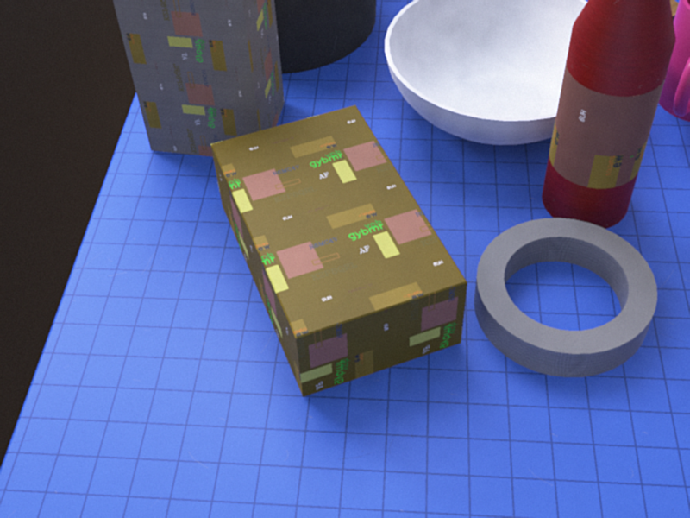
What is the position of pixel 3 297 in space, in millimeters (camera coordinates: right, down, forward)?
(-416, 47, 1106)

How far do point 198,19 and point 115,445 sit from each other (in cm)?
27.5

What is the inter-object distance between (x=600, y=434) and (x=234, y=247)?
0.268 metres

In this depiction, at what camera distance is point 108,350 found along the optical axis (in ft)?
1.862

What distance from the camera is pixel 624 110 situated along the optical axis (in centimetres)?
54.4

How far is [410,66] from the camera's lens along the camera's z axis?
713 mm

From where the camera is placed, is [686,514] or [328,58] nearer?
[686,514]

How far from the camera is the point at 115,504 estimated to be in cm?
49.8

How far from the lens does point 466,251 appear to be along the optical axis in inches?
24.14

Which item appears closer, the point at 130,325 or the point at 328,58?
the point at 130,325

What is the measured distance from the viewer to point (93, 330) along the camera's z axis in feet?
1.898

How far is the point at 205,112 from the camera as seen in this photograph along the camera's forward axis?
0.652m

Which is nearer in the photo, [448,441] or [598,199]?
[448,441]

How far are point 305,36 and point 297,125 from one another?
142mm

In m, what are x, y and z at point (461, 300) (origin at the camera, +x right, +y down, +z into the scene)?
(0.068, 0.024, 0.529)

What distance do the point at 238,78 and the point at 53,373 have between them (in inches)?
9.07

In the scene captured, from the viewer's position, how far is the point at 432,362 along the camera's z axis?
1.818ft
